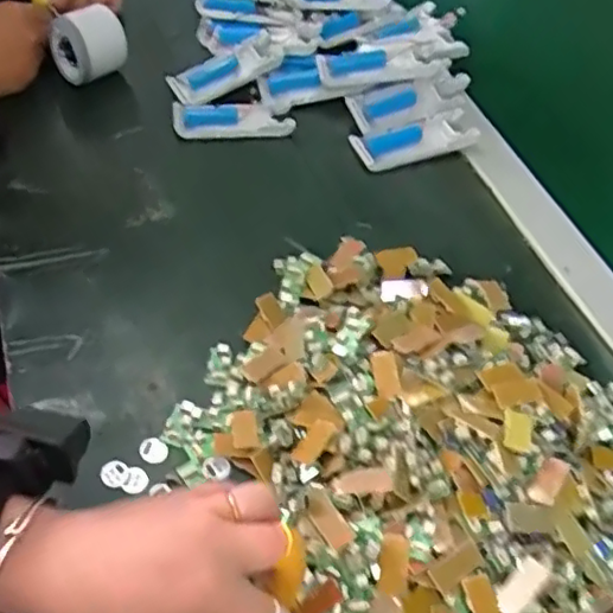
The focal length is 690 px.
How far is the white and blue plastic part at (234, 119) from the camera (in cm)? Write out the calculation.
Edge pixels: (172, 122), (296, 123)
Actual size ≈ 11.1 cm
Size in pixels = √((296 − 172)² + (123 − 122)²) = 124 px
Depth = focal length × actual size ÷ size in pixels = 690 × 11.1 ÷ 124 = 61.8 cm
